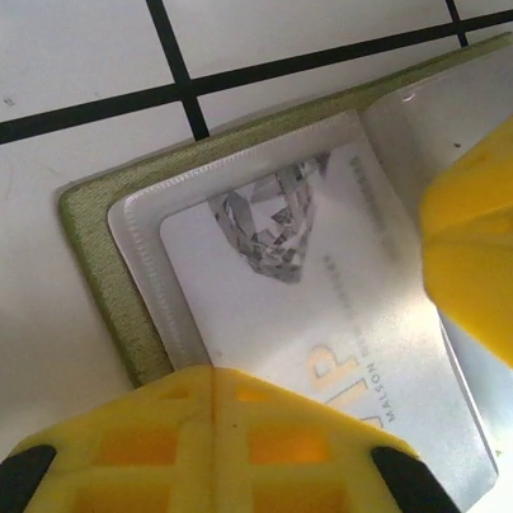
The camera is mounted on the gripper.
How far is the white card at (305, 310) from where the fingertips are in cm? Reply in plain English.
Distance from the fingertips to the white card at (305, 310): 2.7 cm.
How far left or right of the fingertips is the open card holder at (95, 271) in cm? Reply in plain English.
To line the gripper up with the open card holder at (95, 271), it needs to move 2.1 cm left.
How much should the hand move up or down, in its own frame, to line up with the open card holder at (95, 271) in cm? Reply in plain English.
In the gripper frame, the open card holder at (95, 271)'s up/down displacement from the approach line is 2.0 cm up.
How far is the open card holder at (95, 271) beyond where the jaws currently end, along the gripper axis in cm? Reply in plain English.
The open card holder at (95, 271) lies ahead of the gripper tips, along the gripper axis, by 1.0 cm.
